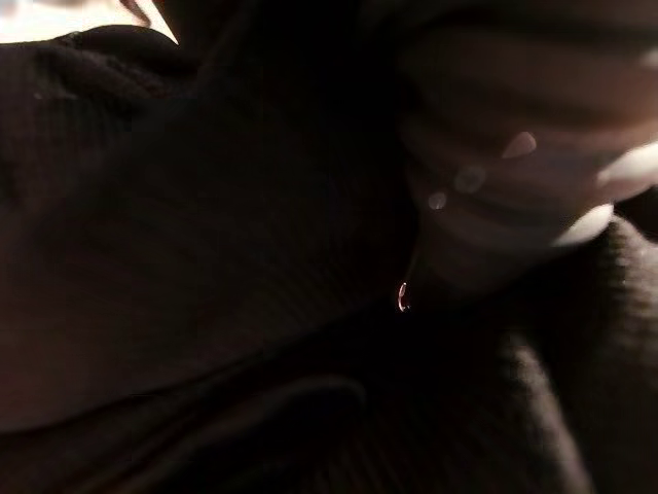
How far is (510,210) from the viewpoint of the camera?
0.07 m

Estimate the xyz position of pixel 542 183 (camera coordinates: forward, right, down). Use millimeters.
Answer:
(61, 39, -15)

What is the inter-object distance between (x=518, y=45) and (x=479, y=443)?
0.07 meters

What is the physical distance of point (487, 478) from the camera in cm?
6.2

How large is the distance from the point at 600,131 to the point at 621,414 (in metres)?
0.05

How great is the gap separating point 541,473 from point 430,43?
0.272 feet

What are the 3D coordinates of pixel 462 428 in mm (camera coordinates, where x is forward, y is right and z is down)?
(70, 27, 36)

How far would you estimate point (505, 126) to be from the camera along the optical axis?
6.5cm

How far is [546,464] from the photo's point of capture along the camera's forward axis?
0.199ft

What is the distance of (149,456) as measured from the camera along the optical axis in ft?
0.23

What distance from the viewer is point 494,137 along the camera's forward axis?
67mm

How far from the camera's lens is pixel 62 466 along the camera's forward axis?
76 millimetres

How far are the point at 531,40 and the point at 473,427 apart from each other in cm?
7.3

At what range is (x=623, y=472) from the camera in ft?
0.19

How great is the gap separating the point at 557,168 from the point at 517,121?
0.01 m

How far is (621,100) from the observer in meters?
0.05

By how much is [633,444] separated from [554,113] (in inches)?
2.40

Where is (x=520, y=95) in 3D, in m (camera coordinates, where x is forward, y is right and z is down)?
(0.061, 0.034, -0.031)
